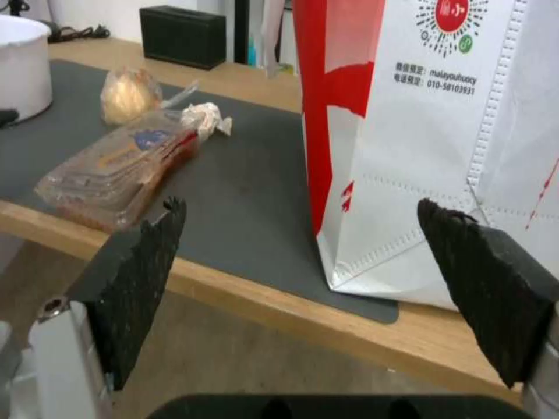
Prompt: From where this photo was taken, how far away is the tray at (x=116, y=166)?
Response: 358 millimetres

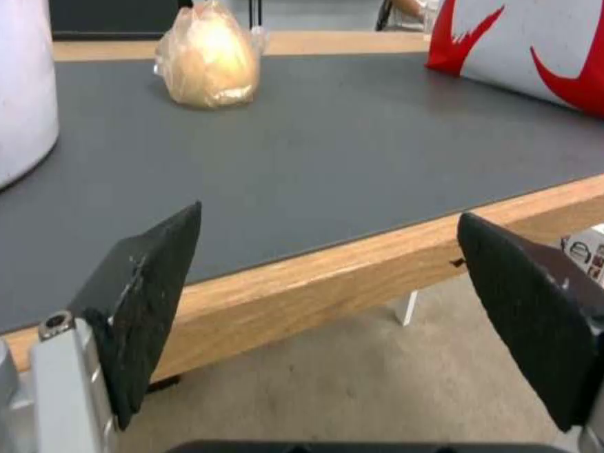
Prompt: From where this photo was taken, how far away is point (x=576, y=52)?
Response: 335 millimetres

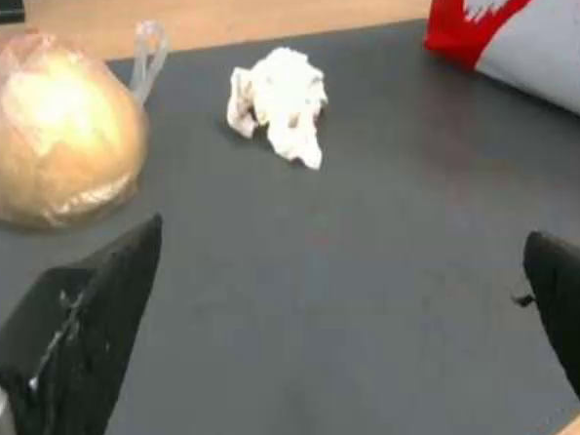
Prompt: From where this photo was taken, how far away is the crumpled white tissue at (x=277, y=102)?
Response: 302 millimetres

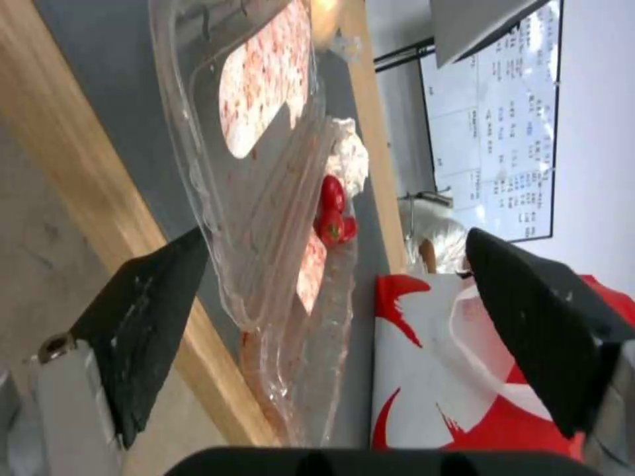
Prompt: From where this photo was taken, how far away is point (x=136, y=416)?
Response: 79 millimetres

